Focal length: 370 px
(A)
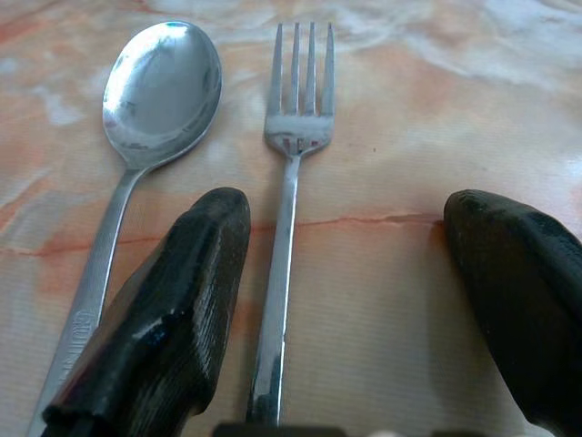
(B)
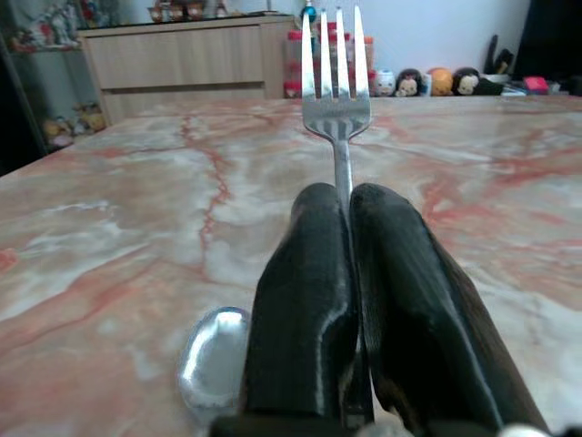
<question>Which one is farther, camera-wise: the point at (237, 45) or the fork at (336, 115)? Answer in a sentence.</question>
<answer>That would be the point at (237, 45).</answer>
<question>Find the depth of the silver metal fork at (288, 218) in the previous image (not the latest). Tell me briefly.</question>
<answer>4.0 inches from the camera.</answer>
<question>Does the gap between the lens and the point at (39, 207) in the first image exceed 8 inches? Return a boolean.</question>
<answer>False</answer>
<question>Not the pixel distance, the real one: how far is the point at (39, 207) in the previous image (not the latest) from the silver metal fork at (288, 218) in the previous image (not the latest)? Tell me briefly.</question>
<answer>roughly 3.1 inches</answer>
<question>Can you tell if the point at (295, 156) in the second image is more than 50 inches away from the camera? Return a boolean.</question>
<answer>False</answer>
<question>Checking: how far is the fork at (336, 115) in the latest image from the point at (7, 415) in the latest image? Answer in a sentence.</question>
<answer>It comes to 8.0 inches.</answer>
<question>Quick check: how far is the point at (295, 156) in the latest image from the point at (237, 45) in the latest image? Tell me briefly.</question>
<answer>Best guess: 29.4 inches.</answer>
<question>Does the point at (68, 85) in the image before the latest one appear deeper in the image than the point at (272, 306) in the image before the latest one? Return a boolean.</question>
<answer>True</answer>
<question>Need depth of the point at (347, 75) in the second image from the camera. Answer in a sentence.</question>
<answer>The point at (347, 75) in the second image sits about 5.3 inches away.</answer>
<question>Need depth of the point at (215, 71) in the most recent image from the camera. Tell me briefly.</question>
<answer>Roughly 44.4 inches from the viewpoint.</answer>
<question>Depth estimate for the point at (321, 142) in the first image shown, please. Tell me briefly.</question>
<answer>Roughly 4.6 inches.</answer>
